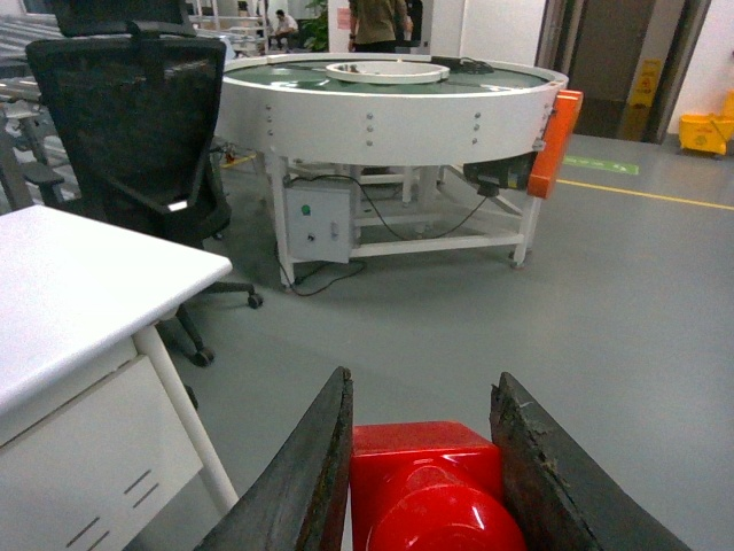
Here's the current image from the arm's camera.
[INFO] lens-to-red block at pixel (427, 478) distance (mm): 77
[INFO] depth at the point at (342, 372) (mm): 96
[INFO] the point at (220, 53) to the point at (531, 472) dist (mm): 1546
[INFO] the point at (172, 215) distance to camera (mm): 1392
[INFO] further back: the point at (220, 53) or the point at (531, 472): point at (220, 53)
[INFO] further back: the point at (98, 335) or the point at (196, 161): point at (196, 161)
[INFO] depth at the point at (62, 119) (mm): 1146
